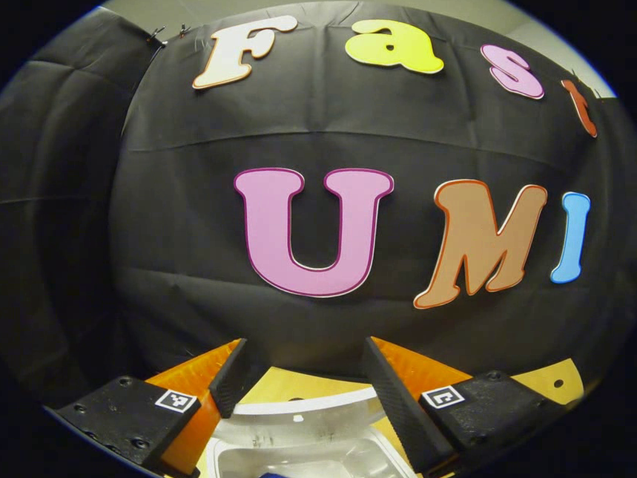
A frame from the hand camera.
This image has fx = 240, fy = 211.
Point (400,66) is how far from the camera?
approximately 354 mm
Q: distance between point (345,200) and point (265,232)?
approximately 175 mm
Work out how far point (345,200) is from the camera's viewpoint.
approximately 417 mm
